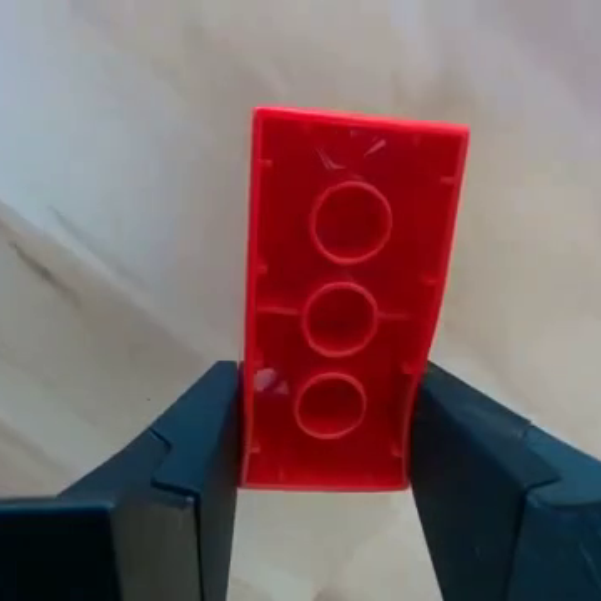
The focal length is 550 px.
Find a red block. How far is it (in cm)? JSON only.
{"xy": [356, 176], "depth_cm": 8.2}
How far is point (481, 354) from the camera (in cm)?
14.0
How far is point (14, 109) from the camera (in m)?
0.118
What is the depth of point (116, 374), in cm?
13.2
